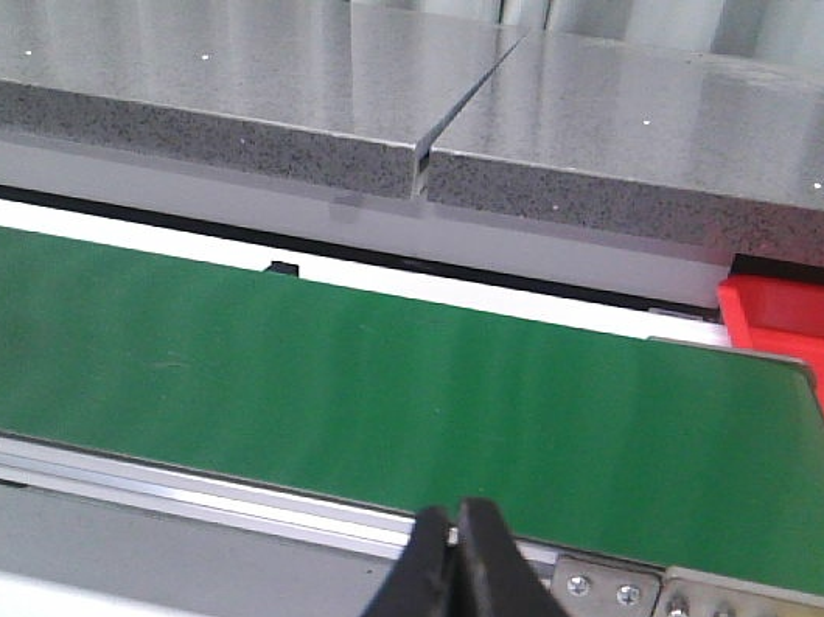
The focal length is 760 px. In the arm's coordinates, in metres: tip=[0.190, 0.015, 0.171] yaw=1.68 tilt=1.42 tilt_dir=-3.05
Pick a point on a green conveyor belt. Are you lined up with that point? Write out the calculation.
Green conveyor belt: pixel (652, 451)
Going straight down, the gripper lands: below the picture
Gap right in the picture: about 0.083 m
Gap up in the picture: about 0.154 m
Picture right, in the arm's axes = (cos(yaw), sin(yaw)) = (cos(1.68), sin(1.68)) = (-0.109, 0.994)
Picture up, in the arm's axes = (-sin(yaw), cos(yaw)) = (-0.994, -0.109)
Move = gap right * picture right + gap up * picture up = 0.083 * (-0.109, 0.994) + 0.154 * (-0.994, -0.109) = (-0.162, 0.066) m
Target = tip + move = (0.190, 0.015) + (-0.162, 0.066) = (0.028, 0.081) m
Length of the move = sqrt((-0.162)^2 + 0.066^2) = 0.175 m
Lined up (within 0.02 m)? 0.175 >= 0.02, so no
